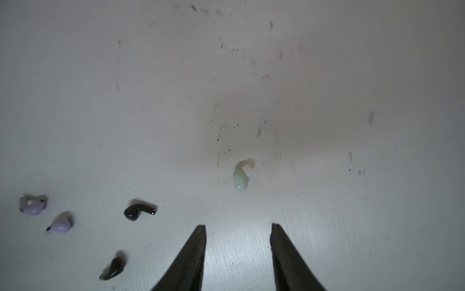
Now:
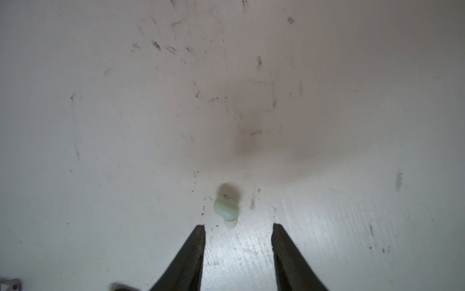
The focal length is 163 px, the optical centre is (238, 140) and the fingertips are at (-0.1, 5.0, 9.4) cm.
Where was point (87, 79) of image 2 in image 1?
[134, 28]
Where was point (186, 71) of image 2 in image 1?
[214, 28]
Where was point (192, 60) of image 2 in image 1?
[220, 20]
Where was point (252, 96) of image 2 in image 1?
[264, 49]
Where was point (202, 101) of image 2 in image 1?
[225, 51]
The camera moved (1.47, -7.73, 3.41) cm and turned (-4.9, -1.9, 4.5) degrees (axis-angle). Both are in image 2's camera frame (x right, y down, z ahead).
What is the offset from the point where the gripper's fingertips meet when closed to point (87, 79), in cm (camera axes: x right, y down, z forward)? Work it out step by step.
Match in image 1: (134, 28)
Lens distortion: small, but non-square pixels can throw off triangulation
Estimated depth ≈ 15.5 cm
Right of the camera ≈ -14.5 cm
Down from the camera ≈ -5.5 cm
From the fingertips = (right, down, depth) − fingertips = (-14.5, -5.5, 15.5) − (-0.1, 5.0, 9.4) = (-14.4, -10.5, 6.1) cm
Between the fingers? no
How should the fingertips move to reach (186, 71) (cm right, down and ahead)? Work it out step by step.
Match in image 1: (214, 28)
Lens distortion: small, but non-square pixels can throw off triangulation
Estimated depth ≈ 14.4 cm
Right of the camera ≈ -4.6 cm
Down from the camera ≈ -5.7 cm
From the fingertips = (right, down, depth) − fingertips = (-4.6, -5.7, 14.4) − (-0.1, 5.0, 9.4) = (-4.5, -10.7, 5.0) cm
Between the fingers? no
